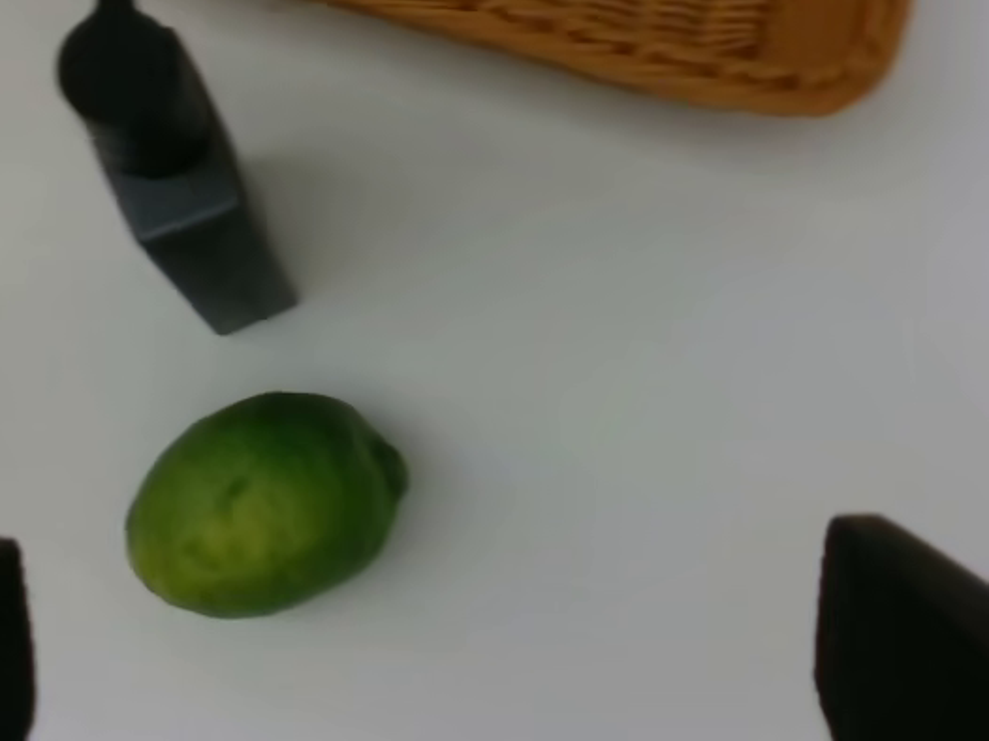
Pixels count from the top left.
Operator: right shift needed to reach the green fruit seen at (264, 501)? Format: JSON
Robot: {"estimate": false}
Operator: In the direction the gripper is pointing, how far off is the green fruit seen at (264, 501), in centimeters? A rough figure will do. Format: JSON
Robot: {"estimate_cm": 18}
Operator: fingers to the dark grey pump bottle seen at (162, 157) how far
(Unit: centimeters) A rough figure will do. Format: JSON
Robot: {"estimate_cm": 19}
